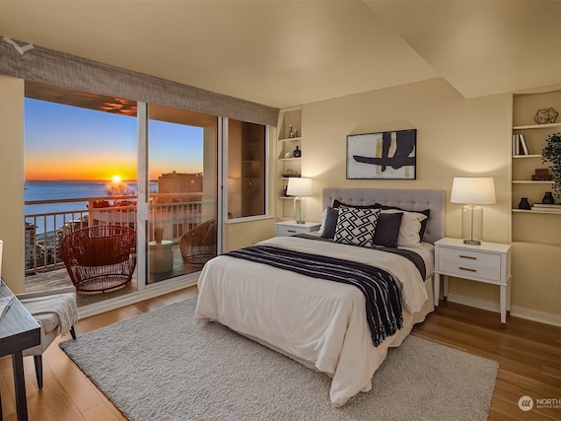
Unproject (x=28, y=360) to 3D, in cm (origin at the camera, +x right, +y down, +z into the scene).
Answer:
(-188, 112, 234)

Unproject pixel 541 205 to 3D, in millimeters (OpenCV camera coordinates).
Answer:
(2501, -47, 3079)

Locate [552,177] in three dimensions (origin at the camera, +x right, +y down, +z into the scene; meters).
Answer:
(2.55, -0.31, 3.02)

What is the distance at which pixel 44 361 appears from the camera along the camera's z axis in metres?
2.33

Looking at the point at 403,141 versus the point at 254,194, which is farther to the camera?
the point at 254,194

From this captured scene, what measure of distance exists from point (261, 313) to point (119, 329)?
1.39 metres

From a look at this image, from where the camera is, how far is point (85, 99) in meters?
4.11

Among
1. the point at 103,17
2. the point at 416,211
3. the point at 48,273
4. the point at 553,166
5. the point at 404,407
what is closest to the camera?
the point at 404,407

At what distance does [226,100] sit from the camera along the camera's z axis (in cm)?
427

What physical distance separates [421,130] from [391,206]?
95 centimetres

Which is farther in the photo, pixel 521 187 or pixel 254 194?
pixel 254 194

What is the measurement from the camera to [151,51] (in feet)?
9.21

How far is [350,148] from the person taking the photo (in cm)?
430

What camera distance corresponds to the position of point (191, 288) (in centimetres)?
405

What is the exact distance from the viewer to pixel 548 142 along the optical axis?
118 inches

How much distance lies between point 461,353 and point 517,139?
7.12ft

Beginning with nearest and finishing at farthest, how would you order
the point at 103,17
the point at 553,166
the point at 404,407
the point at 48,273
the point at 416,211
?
the point at 404,407 < the point at 103,17 < the point at 553,166 < the point at 416,211 < the point at 48,273

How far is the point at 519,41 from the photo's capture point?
2093 mm

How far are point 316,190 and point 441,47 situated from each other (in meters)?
2.81

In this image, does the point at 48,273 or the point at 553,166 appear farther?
the point at 48,273

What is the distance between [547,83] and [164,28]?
3416mm

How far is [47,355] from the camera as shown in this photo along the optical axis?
2410mm

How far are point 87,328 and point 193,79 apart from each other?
9.08 feet
